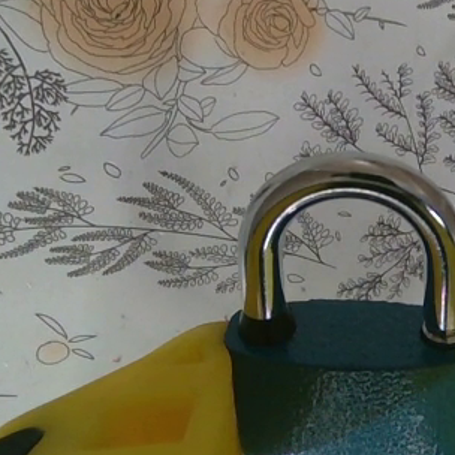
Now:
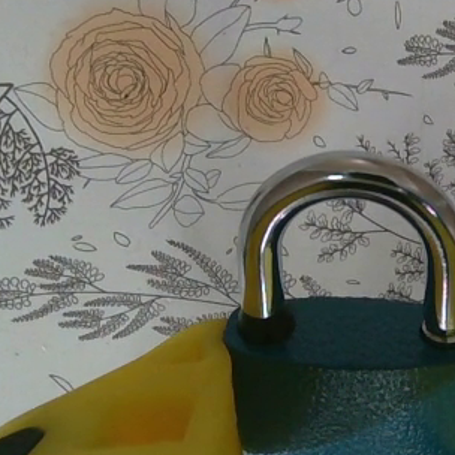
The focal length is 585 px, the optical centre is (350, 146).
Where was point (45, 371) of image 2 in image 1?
[31, 310]
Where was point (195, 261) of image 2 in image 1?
[188, 193]
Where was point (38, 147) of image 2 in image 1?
[21, 69]
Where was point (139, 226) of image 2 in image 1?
[131, 156]
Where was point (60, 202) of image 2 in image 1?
[46, 130]
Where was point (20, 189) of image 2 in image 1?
[1, 115]
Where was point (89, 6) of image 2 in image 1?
out of view
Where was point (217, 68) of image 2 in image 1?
out of view
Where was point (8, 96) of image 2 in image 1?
out of view
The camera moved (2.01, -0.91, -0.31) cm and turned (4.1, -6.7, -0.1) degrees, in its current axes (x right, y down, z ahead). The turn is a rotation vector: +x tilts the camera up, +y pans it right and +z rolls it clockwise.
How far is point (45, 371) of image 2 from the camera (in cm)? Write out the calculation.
Same point in image 1: (31, 310)
Lens distortion: small
With the camera's turn undone = (31, 310) rotated by (-4.1, 6.7, 0.1) degrees = (109, 345)
Disparity in x = 109 - 45 = 64 px
Pixels from centre = 109 - 350 = -241 px
Depth = (focal length * move right - pixels from centre * move ahead) / disparity = (585 * 2.01 - (-241) * (-0.31)) / 64 = (1175.85 - 74.71) / 64 = 1101.14 / 64 = 17.2 cm
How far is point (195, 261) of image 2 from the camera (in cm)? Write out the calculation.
Same point in image 1: (188, 193)
Lens distortion: small
With the camera's turn undone = (188, 193) rotated by (-4.1, 6.7, 0.1) degrees = (259, 234)
Disparity in x = 259 - 195 = 64 px
Pixels from centre = 259 - 350 = -91 px
Depth = (focal length * move right - pixels from centre * move ahead) / disparity = (585 * 2.01 - (-91) * (-0.31)) / 64 = (1175.85 - 28.21) / 64 = 1147.64 / 64 = 17.9 cm
